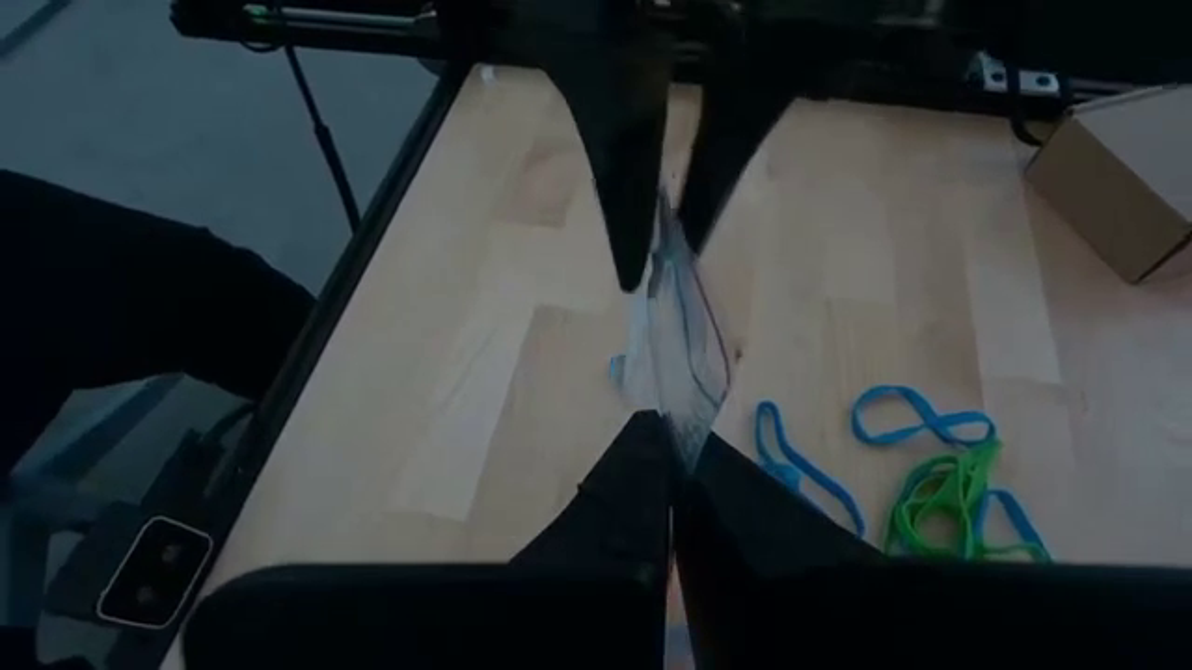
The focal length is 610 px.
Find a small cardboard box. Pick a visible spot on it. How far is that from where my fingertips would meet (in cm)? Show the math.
Where the fingertips would meet: pixel (660, 440), depth ≈ 10.9 cm
Small cardboard box: pixel (1110, 166), depth ≈ 35.4 cm
Forward = object depth - fingertip depth = 35.4 - 10.9 = 24.5 cm
Right of the fingertips ≈ 29.1 cm
Down from the fingertips ≈ -12.0 cm
Distance = √(forward² + right² + down²) = √(24.5² + 29.1² + (-12.0)²) = 39.9 cm
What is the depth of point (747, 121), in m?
0.139
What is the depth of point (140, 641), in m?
0.274
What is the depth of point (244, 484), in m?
0.319
